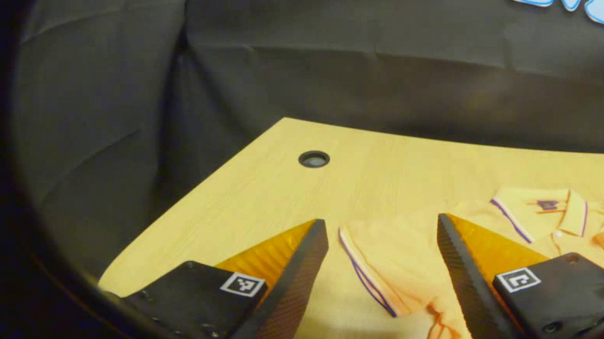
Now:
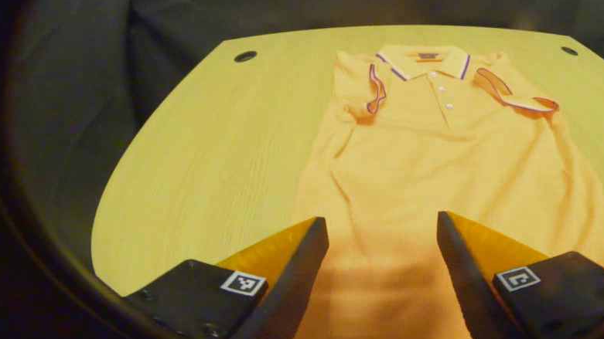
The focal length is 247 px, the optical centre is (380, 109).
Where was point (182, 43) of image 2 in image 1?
[235, 101]
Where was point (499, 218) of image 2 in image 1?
out of view
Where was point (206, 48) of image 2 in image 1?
[265, 120]
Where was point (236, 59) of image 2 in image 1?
[302, 159]
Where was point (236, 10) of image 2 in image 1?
[308, 81]
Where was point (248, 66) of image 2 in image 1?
[317, 175]
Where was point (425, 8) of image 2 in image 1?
[532, 123]
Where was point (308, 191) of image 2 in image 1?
out of view
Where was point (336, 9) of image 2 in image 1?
[434, 111]
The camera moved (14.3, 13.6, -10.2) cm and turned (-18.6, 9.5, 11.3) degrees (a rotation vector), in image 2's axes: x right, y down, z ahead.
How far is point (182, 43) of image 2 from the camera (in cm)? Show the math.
Same point in image 1: (235, 101)
Lens distortion: too large to triangulate
Depth ~ 65.2 cm
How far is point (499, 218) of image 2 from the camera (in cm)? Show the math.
Same point in image 1: out of view, so can't triangulate
Depth ~ 19.8 cm
